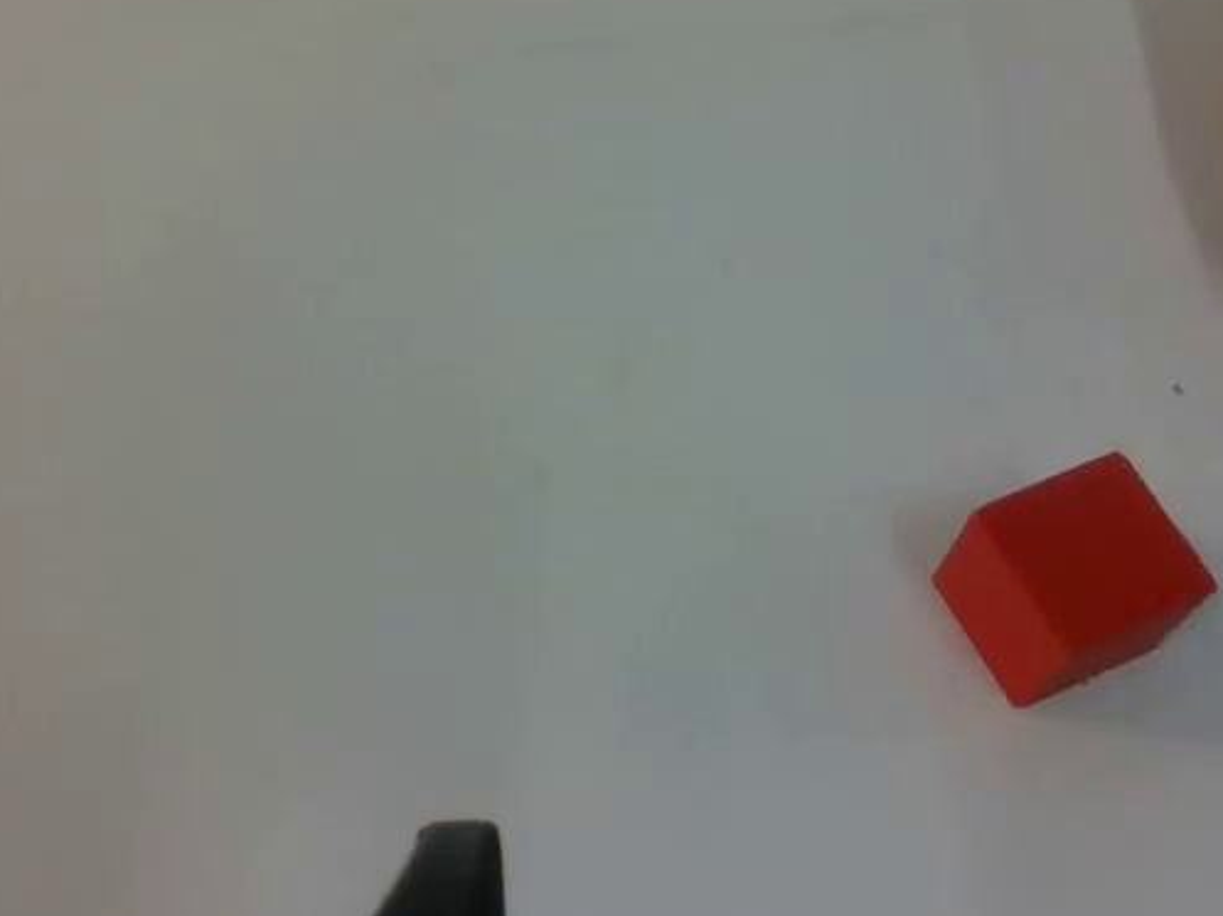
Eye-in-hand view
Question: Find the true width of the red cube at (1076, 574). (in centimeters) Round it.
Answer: Around 7 cm across.

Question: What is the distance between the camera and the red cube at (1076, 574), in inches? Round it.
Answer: 16 in, roughly.

